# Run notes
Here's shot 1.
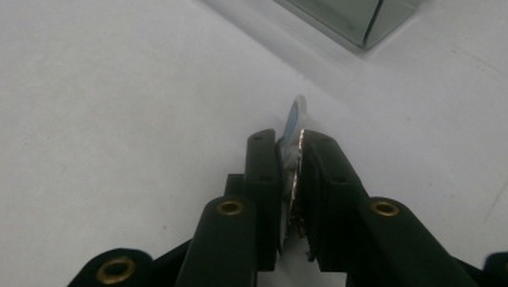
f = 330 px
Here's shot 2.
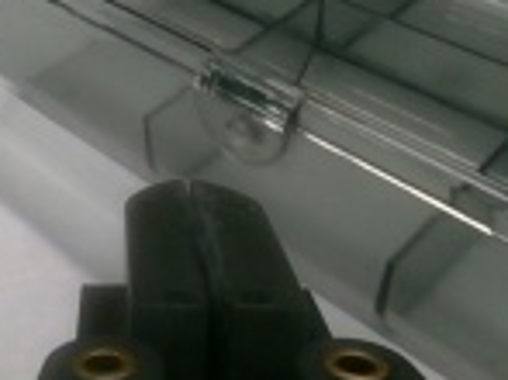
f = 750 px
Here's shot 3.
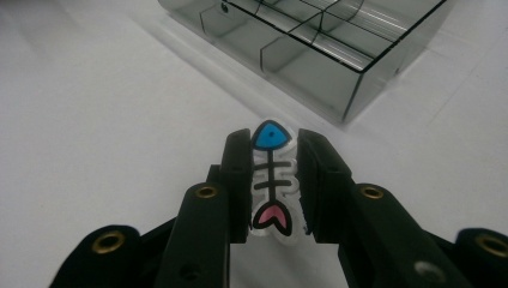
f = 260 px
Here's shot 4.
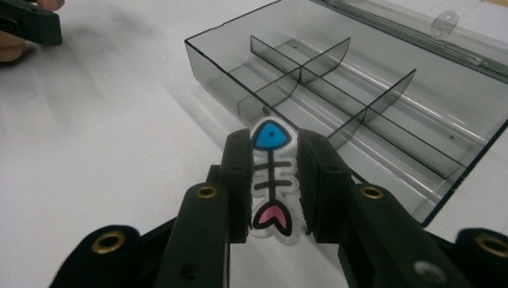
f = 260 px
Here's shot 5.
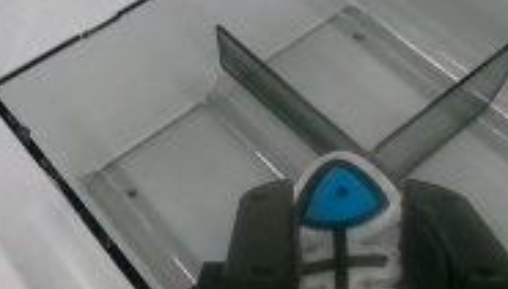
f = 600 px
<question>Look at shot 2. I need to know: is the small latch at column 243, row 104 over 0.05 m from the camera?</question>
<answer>Yep</answer>
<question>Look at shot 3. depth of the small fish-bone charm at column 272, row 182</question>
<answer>Roughly 0.085 m.</answer>
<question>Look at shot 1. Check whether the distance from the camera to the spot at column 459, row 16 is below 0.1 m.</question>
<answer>Nope</answer>
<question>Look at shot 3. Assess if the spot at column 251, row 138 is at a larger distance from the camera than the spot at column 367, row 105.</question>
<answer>Nope</answer>
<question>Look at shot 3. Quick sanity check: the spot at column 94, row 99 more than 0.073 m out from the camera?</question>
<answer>Yep</answer>
